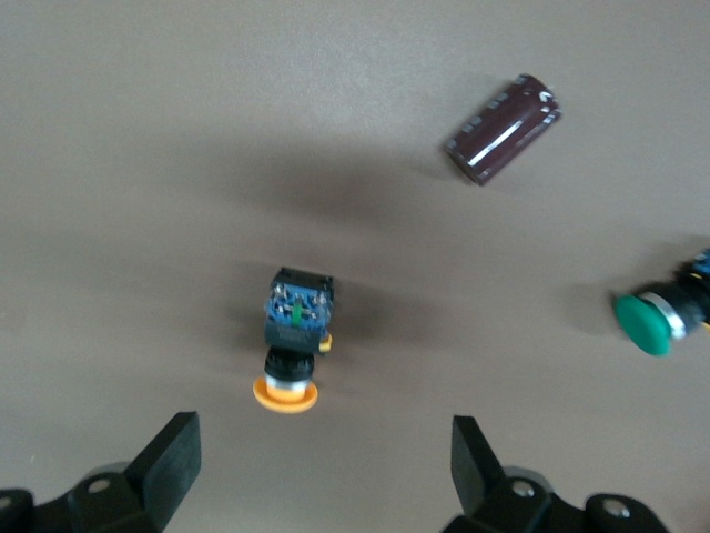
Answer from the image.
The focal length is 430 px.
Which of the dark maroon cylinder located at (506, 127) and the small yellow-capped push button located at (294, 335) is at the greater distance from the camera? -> That would be the small yellow-capped push button.
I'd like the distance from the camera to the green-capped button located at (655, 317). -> I'd say 23.8cm.
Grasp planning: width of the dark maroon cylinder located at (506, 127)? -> About 3.1cm, judging by the image.
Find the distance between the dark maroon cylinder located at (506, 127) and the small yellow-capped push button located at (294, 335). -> 15.5cm or so.
